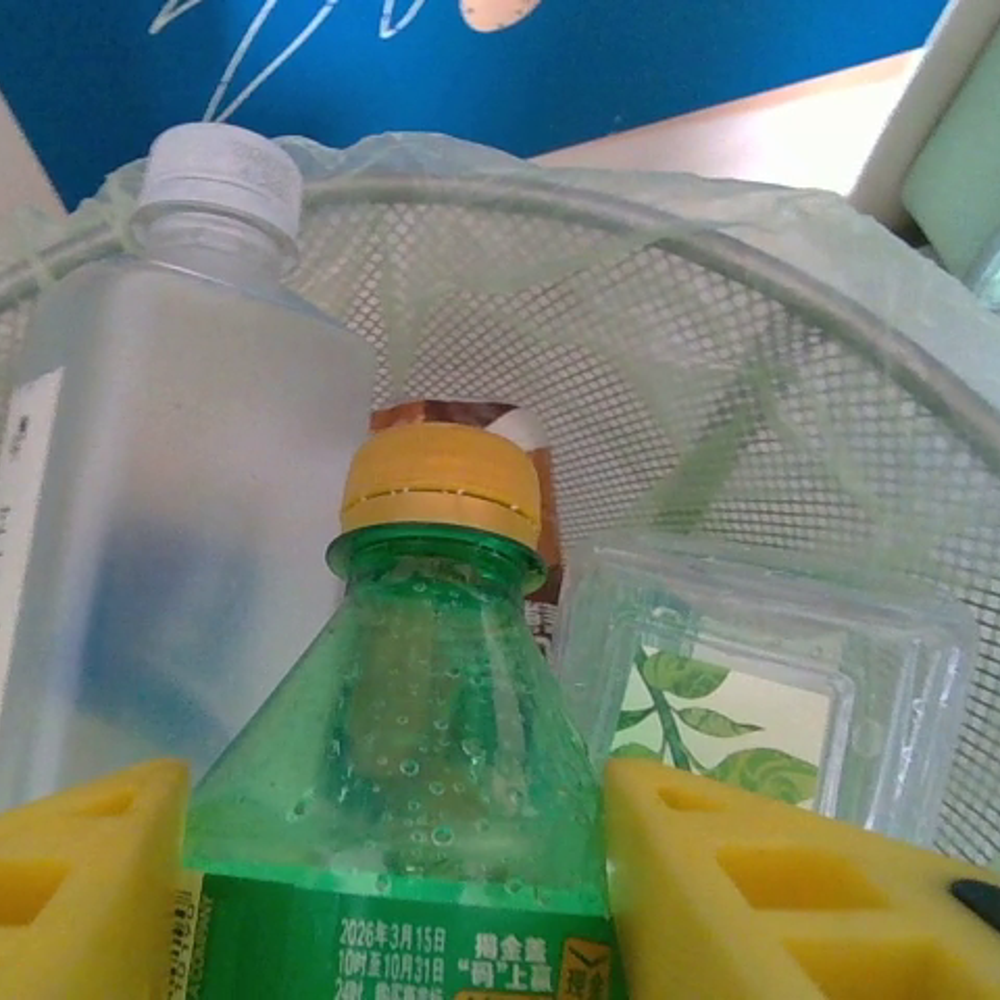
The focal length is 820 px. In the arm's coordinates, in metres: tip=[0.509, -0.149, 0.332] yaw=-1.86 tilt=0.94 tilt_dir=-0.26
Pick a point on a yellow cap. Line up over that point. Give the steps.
Yellow cap: pixel (442, 480)
Spot straight below the gripper: (398, 803)
Offset right in the picture ~ 0.008 m
Offset up in the picture ~ 0.038 m
Picture right, in the arm's axes = (cos(yaw), sin(yaw)) = (cos(-1.86), sin(-1.86)) = (-0.285, -0.958)
Picture up, in the arm's axes = (-sin(yaw), cos(yaw)) = (0.958, -0.285)
Move = offset right * picture right + offset up * picture up = 0.008 * (-0.285, -0.958) + 0.038 * (0.958, -0.285) = (0.034, -0.018) m
Goal = tip + move = (0.509, -0.149) + (0.034, -0.018) = (0.543, -0.167) m
Length of the move = sqrt(0.034**2 + (-0.018)**2) = 0.038 m
Lined up already (within 0.02 m)? 0.038 >= 0.02, so no
